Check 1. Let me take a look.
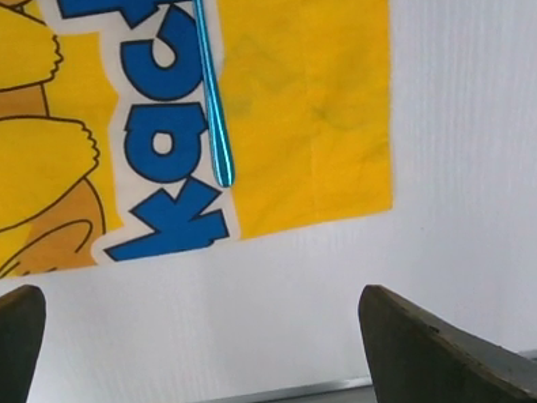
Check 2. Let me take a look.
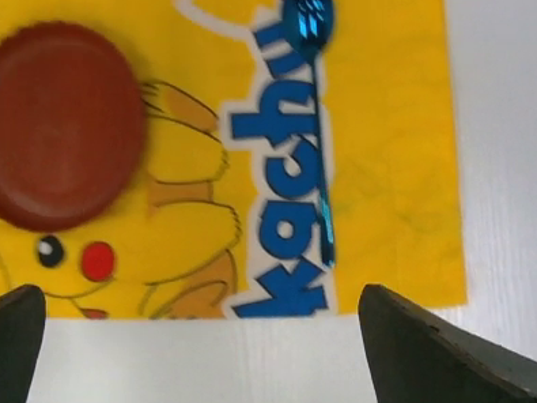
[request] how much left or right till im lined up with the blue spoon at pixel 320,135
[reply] right: 0.084 metres
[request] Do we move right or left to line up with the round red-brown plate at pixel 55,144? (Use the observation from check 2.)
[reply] left
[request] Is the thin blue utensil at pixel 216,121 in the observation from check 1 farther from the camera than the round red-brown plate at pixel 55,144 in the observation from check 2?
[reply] no
